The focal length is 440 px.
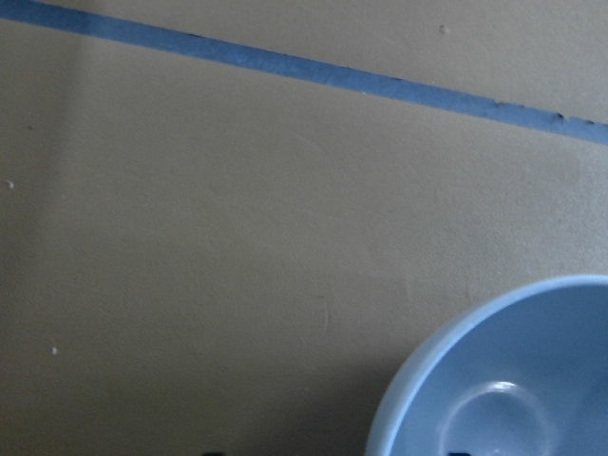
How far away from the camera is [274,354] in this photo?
167mm

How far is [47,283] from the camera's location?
160 millimetres

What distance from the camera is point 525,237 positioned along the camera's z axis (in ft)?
0.614

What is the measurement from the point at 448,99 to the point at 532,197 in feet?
0.182

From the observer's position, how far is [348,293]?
17.4 centimetres

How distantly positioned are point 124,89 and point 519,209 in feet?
0.556

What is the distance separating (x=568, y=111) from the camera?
19.9 cm

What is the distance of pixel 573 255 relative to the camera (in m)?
0.189

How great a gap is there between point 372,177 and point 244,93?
0.205 feet

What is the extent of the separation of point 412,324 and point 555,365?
0.055 m

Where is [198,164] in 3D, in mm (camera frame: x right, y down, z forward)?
(-42, -26, 174)

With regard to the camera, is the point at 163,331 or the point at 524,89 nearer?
the point at 163,331

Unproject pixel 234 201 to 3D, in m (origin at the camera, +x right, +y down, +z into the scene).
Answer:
(-0.028, -0.011, 0.173)

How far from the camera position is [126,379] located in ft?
0.520

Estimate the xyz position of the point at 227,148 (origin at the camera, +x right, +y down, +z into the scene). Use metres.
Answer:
(-0.031, -0.033, 0.176)

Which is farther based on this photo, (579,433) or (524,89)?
(524,89)

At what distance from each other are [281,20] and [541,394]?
184mm

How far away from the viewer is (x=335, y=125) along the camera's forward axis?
18.3 cm

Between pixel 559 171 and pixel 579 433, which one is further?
pixel 559 171

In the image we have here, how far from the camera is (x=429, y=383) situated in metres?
0.163

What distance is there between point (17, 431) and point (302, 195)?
13.2 cm
